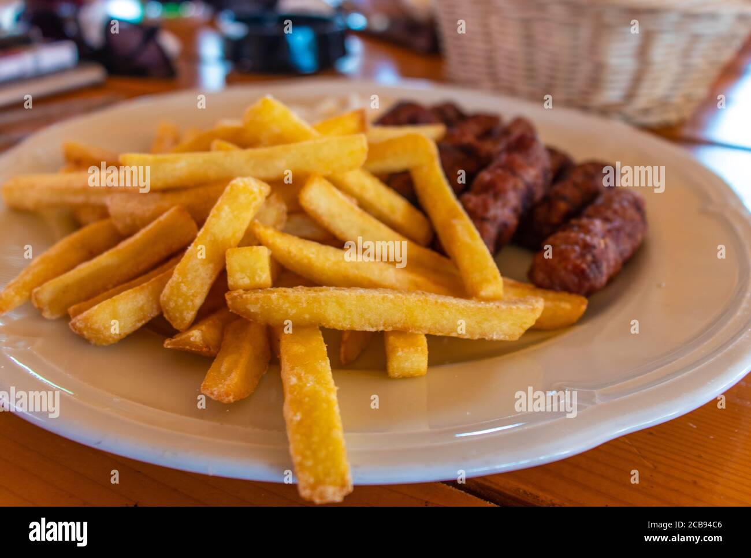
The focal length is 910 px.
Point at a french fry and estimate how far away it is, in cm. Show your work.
Location: (387, 311)
Edges: (227, 302), (535, 318)
Size in pixels = sqrt((535 - 227)**2 + (318 - 302)**2) = 308 px
Physical size ~ 9.1 cm
Depth = focal length * physical size / size in pixels = 910 * 9.1 / 308 = 26.9 cm
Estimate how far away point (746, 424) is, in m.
0.276
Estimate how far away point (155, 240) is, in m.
0.296
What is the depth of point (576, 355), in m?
0.281
